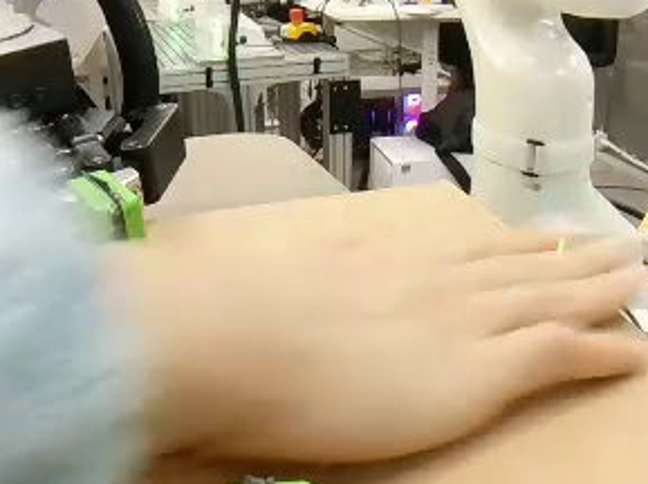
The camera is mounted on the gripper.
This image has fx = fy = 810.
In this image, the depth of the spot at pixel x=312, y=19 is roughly 2.4 m.
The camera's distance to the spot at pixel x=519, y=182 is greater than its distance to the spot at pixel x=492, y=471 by 0.5 m.
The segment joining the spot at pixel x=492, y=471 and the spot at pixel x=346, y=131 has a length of 2.1 m.
